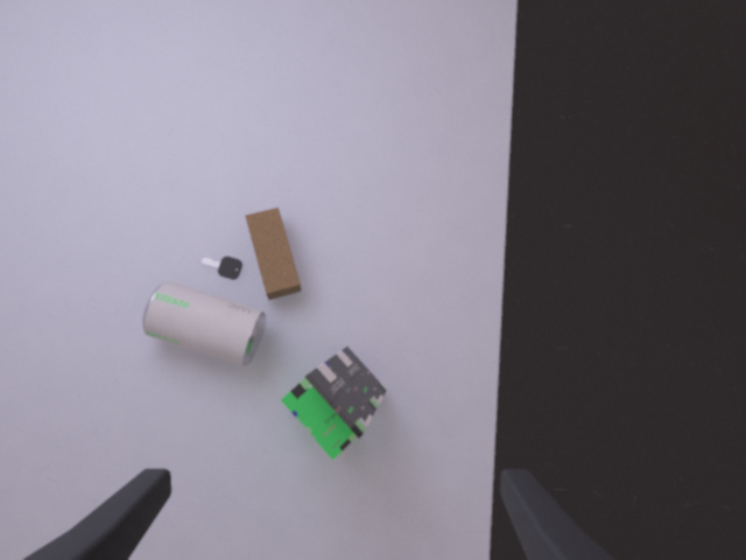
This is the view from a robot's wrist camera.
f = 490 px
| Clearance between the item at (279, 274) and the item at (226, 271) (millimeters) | 19 |
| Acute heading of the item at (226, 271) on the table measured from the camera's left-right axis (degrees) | 15 |
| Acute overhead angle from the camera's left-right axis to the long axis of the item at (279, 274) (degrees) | 73 |
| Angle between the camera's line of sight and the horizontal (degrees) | 74 |
